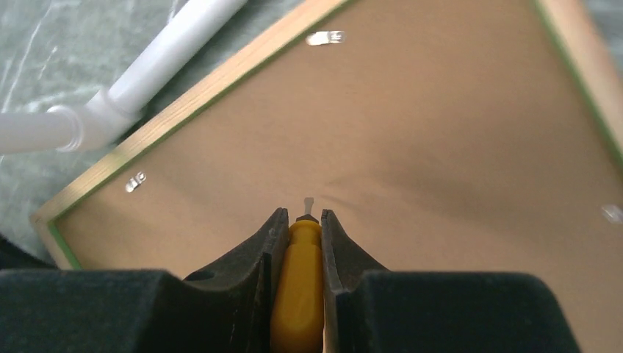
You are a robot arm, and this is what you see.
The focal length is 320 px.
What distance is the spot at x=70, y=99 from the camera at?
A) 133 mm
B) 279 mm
B
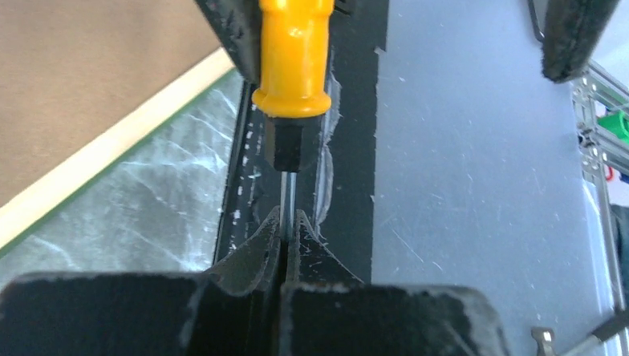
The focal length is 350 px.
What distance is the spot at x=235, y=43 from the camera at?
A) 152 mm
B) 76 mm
B
